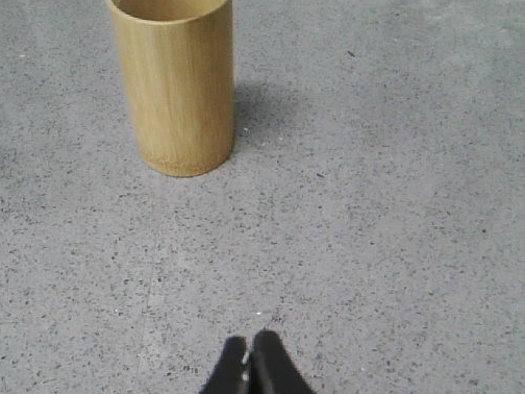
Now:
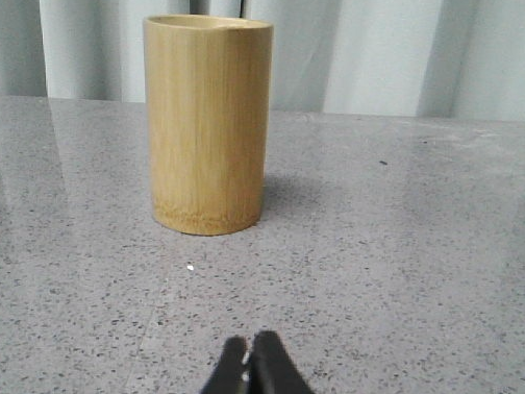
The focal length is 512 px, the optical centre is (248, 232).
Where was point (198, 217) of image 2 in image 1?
[179, 164]
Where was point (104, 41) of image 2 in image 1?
out of view
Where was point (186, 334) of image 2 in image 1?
[180, 289]
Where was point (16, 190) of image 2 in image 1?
[11, 126]
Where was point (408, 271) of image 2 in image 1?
[353, 208]
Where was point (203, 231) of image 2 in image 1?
[184, 174]
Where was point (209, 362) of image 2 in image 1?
[199, 315]
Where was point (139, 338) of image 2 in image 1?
[146, 296]
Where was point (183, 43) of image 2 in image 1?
[148, 35]
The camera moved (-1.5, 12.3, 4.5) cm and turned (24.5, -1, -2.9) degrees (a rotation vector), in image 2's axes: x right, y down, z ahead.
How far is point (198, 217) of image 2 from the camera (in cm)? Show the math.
In image 1: (179, 164)
Lens distortion: small
With the camera's turn undone = (179, 164) rotated by (-24.5, 1, 2.9) degrees = (184, 384)
Shift in y = 384 − 217 = 167 px
Pixels from centre = 384 − 232 = 152 px
Depth = (focal length × move down − pixels from centre × move ahead) / shift = (512 × 12.3 − 152 × 4.5) / 167 = (6297.6 − 684) / 167 = 5613.6 / 167 = 33.6 cm
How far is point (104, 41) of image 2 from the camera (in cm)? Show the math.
In image 1: out of view, so can't triangulate
Depth by eye ≈ 66.9 cm
